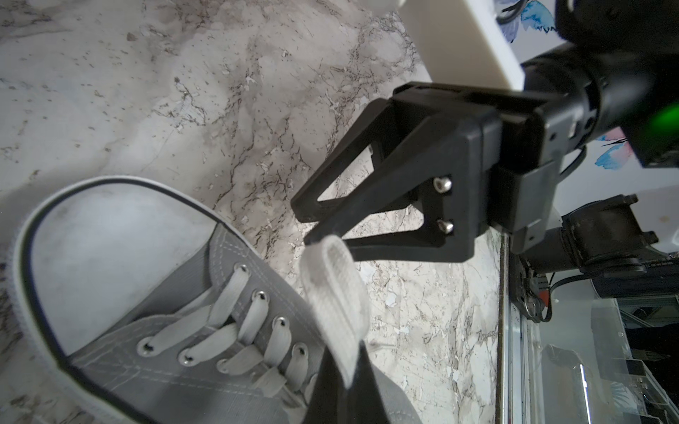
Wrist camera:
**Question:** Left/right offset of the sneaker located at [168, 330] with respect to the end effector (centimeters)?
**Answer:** left: 7.3

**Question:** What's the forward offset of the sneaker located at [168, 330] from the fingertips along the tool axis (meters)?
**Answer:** 0.006

